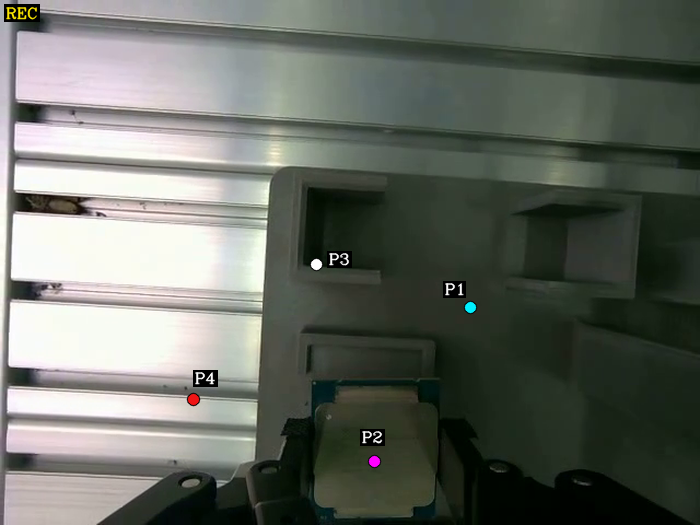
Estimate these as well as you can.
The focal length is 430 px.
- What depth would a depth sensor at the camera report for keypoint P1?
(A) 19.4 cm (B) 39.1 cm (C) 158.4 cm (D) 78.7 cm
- (A) 19.4 cm
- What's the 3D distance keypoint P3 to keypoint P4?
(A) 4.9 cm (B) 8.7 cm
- (B) 8.7 cm
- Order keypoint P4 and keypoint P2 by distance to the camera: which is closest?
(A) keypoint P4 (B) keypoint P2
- (B) keypoint P2
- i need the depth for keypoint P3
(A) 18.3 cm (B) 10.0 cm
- (A) 18.3 cm
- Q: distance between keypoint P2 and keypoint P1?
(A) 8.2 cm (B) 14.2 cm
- (A) 8.2 cm
